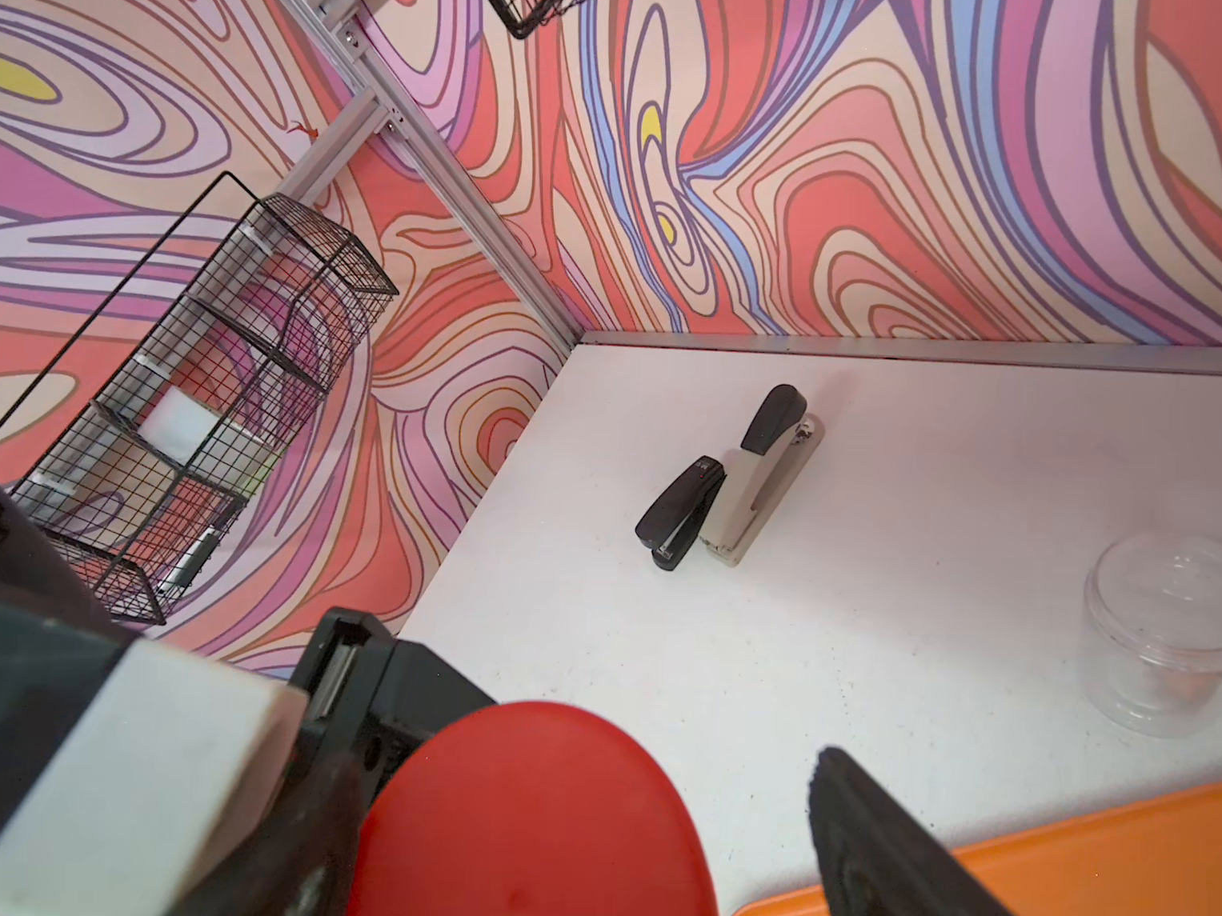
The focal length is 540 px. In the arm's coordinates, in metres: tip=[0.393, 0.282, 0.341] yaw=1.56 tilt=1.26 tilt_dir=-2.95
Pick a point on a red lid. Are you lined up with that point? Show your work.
Red lid: at (530, 824)
Where the gripper would land if lowered straight down: (604, 784)
Gap right in the image: about -0.011 m
Gap up in the image: about -0.006 m
Image right, in the arm's axes = (cos(yaw), sin(yaw)) = (cos(1.56), sin(1.56)) = (0.011, 1.000)
Image up, in the arm's axes = (-sin(yaw), cos(yaw)) = (-1.000, 0.011)
Move = gap right * image right + gap up * image up = -0.011 * (0.011, 1.000) + (-0.006) * (-1.000, 0.011) = (0.006, -0.011) m
New position = tip + move = (0.393, 0.282) + (0.006, -0.011) = (0.399, 0.271) m
Length of the move = sqrt(0.006^2 + (-0.011)^2) = 0.013 m
Lined up (within 0.02 m)? 0.013 < 0.02, so yes
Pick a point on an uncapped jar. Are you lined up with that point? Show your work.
Uncapped jar: at (1179, 636)
Where the gripper would land if lowered straight down: (604, 784)
Gap right in the image: about 0.151 m
Gap up in the image: about 0.078 m
Image right, in the arm's axes = (cos(yaw), sin(yaw)) = (cos(1.56), sin(1.56)) = (0.011, 1.000)
Image up, in the arm's axes = (-sin(yaw), cos(yaw)) = (-1.000, 0.011)
Move = gap right * image right + gap up * image up = 0.151 * (0.011, 1.000) + 0.078 * (-1.000, 0.011) = (-0.076, 0.152) m
New position = tip + move = (0.393, 0.282) + (-0.076, 0.152) = (0.317, 0.434) m
Length of the move = sqrt((-0.076)^2 + 0.152^2) = 0.170 m
Lined up (within 0.02 m)? 0.170 >= 0.02, so no
